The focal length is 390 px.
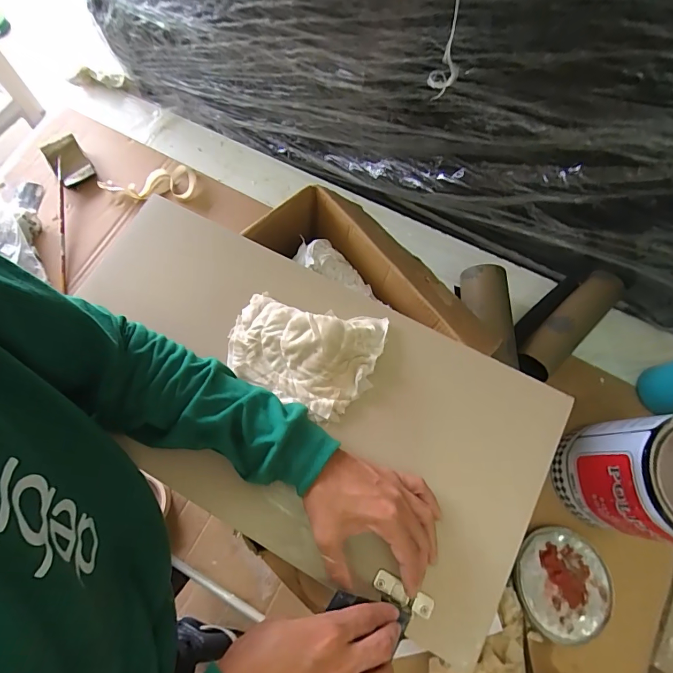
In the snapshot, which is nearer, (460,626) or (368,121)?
(460,626)

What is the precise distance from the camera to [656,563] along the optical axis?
28.38 inches

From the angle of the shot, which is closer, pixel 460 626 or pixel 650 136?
pixel 460 626

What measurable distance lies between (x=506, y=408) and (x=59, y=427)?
43.1 cm

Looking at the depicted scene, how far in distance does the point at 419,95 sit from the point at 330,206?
7.70 inches

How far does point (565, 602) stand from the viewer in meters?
0.595

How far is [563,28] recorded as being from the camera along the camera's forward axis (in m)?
0.442

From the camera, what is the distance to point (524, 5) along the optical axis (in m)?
0.435

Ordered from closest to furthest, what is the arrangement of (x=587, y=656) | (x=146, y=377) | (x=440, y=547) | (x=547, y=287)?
(x=146, y=377) → (x=440, y=547) → (x=587, y=656) → (x=547, y=287)

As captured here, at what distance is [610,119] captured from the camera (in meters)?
0.489

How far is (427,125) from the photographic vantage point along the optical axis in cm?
62.1

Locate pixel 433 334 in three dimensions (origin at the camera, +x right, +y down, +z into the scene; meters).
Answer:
(0.116, -0.001, 0.489)

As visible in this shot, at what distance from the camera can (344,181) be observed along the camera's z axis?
86.7 cm

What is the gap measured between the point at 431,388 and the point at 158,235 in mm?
459

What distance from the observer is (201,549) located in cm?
59.7

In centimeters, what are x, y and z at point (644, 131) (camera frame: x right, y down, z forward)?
(35.0, -23.3, 48.9)

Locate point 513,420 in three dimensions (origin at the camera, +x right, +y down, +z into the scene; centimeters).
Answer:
(19.2, 9.3, 44.1)

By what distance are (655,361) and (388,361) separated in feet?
1.922

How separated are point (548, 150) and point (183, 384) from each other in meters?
0.568

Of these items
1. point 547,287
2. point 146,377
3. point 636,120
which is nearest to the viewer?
point 146,377

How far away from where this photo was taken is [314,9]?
55.3cm

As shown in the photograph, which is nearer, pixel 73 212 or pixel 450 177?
pixel 450 177

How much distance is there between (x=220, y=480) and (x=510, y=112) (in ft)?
1.902
